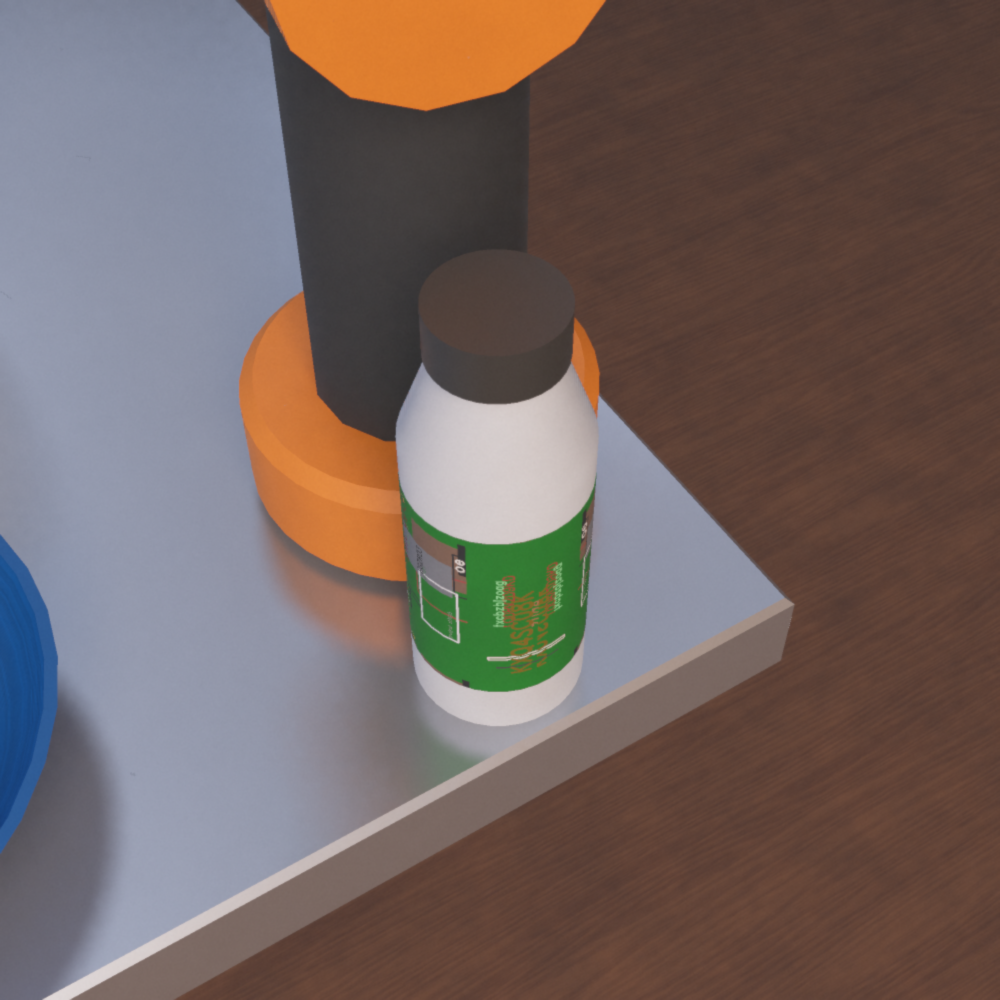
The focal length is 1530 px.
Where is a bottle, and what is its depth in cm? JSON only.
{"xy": [497, 489], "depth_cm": 30.4}
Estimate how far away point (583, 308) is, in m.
1.69
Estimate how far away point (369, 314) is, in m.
0.35
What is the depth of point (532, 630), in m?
0.34
